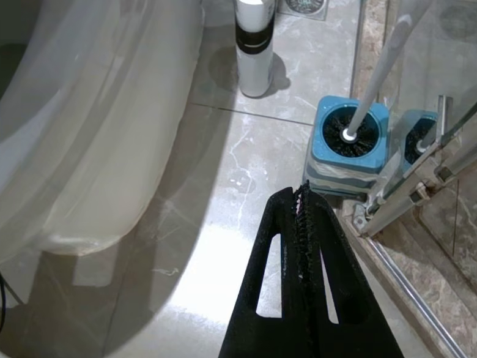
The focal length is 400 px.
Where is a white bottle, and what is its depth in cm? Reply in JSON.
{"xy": [251, 87], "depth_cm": 69.2}
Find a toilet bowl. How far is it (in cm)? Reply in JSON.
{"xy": [25, 100], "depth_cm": 26.9}
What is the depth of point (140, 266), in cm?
65.9
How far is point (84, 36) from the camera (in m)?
0.293
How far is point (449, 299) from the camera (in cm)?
57.4
